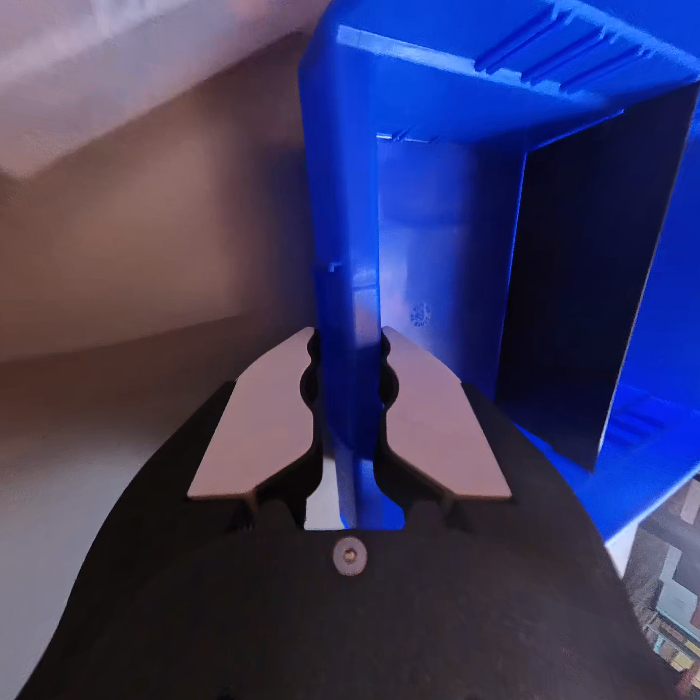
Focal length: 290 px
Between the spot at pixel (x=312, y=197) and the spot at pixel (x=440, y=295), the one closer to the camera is the spot at pixel (x=312, y=197).
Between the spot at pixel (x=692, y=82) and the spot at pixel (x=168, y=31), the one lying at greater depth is the spot at pixel (x=692, y=82).
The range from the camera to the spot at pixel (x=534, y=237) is 0.190 m.
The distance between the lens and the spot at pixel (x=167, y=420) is 0.138 m.
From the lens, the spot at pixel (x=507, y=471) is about 0.067 m away.
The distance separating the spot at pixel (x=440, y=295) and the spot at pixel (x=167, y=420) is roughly 0.167 m.
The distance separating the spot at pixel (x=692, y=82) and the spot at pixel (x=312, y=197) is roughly 0.165 m.
